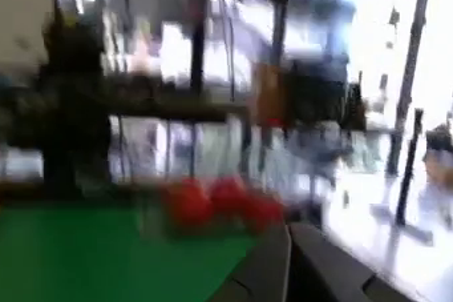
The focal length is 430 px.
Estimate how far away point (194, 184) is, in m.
0.652
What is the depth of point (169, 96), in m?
1.182
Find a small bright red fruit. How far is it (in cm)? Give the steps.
Position in the image: (229, 194)
Edges: (210, 196), (247, 196)
Size in the image = 247 - 210 = 37 px
Actual size ≈ 5.7 cm
Distance from the camera = focal length · actual size / size in the image = 430 · 5.7 / 37 = 66.2 cm
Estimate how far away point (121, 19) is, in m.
2.894
